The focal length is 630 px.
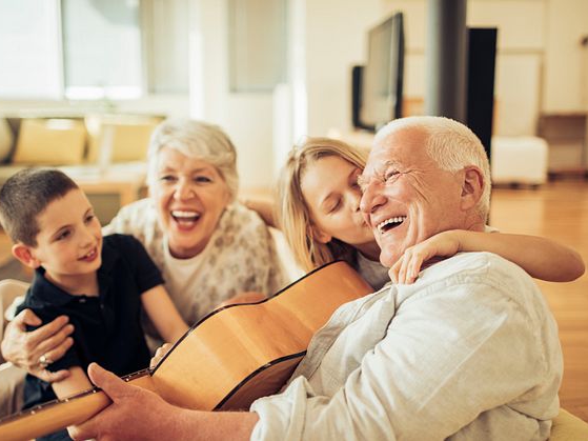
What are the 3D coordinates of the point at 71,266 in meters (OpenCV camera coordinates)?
(-0.54, 0.11, 1.49)

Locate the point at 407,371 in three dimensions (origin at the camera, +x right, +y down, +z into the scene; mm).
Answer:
(151, 201, 843)

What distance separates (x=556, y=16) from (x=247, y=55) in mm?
4634

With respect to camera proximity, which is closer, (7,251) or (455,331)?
(455,331)

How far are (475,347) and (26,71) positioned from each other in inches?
347

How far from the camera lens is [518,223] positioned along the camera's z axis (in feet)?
18.0

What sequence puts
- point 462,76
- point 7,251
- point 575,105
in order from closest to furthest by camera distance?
point 462,76, point 7,251, point 575,105

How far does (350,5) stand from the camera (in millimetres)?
6753

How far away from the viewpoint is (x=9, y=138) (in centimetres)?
630

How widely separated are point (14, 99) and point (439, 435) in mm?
8716

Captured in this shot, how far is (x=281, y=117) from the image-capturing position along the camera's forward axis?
7.64 metres

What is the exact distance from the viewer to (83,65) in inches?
333

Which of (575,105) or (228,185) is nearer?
(228,185)

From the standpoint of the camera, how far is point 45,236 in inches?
57.6

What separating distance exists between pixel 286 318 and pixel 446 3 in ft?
3.34

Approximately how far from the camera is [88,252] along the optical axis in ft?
4.89

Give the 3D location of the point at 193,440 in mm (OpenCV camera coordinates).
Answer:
(-148, 321, 907)

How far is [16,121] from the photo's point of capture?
648 cm

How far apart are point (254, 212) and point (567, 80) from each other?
892 centimetres

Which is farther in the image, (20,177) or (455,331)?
(20,177)

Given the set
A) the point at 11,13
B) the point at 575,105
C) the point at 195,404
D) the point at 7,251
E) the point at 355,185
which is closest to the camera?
the point at 195,404

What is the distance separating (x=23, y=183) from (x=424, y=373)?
3.55ft

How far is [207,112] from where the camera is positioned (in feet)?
26.7
